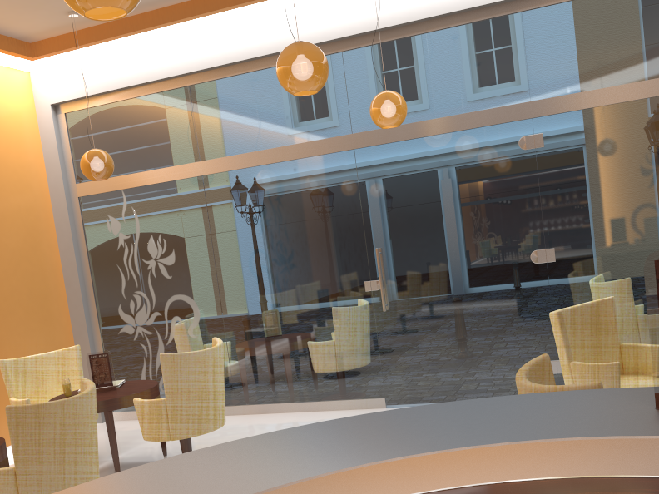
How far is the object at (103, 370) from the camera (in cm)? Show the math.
Opposite edges: (99, 353), (105, 388)
Actual size ~ 29.9 cm
Size in the image = sqrt((105 - 99)**2 + (388 - 353)**2) = 36 px
Focal length ~ 740 px
Distance = focal length * actual size / size in the image = 740 * 29.9 / 36 = 614.6 cm
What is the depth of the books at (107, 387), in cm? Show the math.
Opposite edges: (73, 388), (125, 381)
Actual size ~ 45.4 cm
Size in the image = sqrt((125 - 73)**2 + (388 - 381)**2) = 52 px
Distance = focal length * actual size / size in the image = 740 * 45.4 / 52 = 646.1 cm
